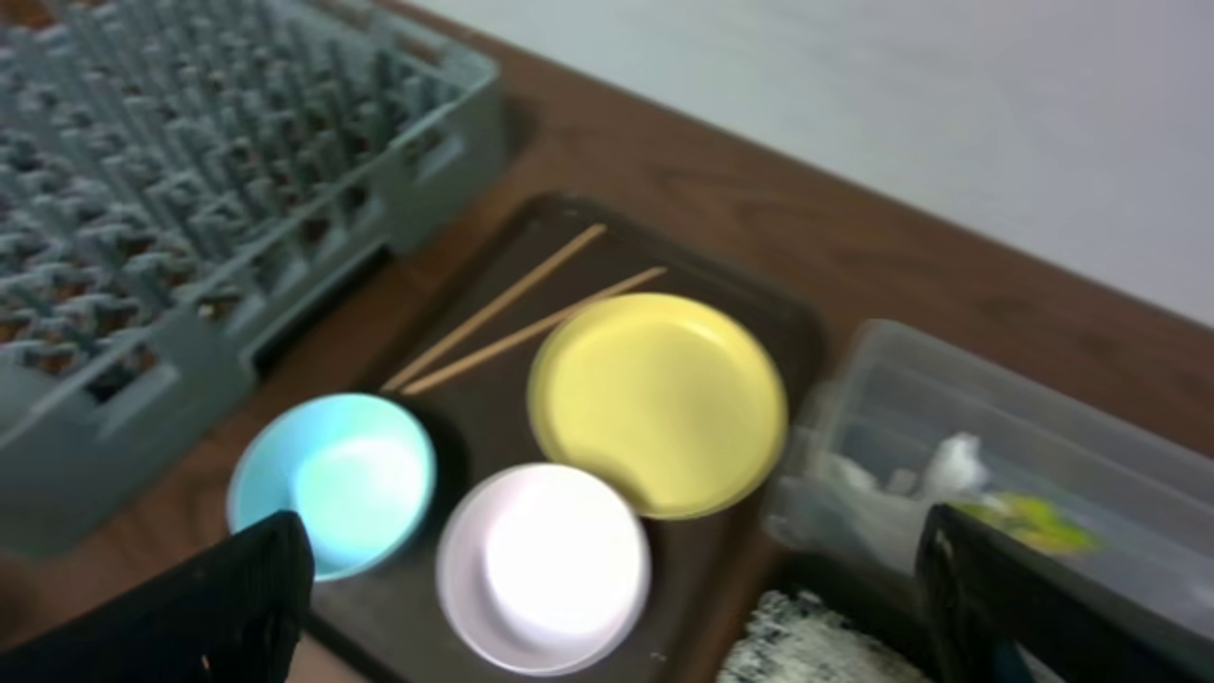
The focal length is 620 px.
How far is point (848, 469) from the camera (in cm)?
42.9
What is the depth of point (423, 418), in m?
0.459
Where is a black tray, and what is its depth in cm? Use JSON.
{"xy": [376, 615], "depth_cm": 38.3}
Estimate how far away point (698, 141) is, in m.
0.662
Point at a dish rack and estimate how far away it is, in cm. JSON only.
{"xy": [247, 141], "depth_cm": 58.6}
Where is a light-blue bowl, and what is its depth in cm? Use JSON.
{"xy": [334, 465], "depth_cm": 43.0}
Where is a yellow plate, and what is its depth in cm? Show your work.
Pixel: (655, 391)
Endpoints: (553, 336), (771, 467)
Span in pixels = sqrt((771 - 553)^2 + (467 - 336)^2) = 254 px
True span ≈ 19.1 cm
Distance from the camera = focal length * true span / span in pixels = 620 * 19.1 / 254 = 46.6 cm
